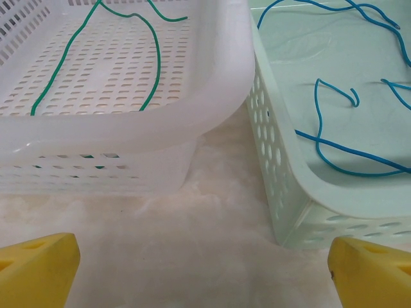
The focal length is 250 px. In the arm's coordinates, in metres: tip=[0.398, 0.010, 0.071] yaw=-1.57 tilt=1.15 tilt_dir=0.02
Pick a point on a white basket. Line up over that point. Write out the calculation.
White basket: pixel (128, 138)
Where the gripper would land: (206, 285)
Offset right in the picture: about -0.024 m
Offset up in the picture: about 0.025 m
Picture right, in the arm's axes = (cos(yaw), sin(yaw)) = (cos(-1.57), sin(-1.57)) = (0.001, -1.000)
Picture up, in the arm's axes = (-sin(yaw), cos(yaw)) = (1.000, 0.001)
Move = offset right * picture right + offset up * picture up = -0.024 * (0.001, -1.000) + 0.025 * (1.000, 0.001) = (0.025, 0.024) m
New position = tip + move = (0.398, 0.010) + (0.025, 0.024) = (0.423, 0.034) m
Length of the move = sqrt(0.025^2 + 0.024^2) = 0.035 m
Already lined up (within 0.02 m)? 0.035 >= 0.02, so no
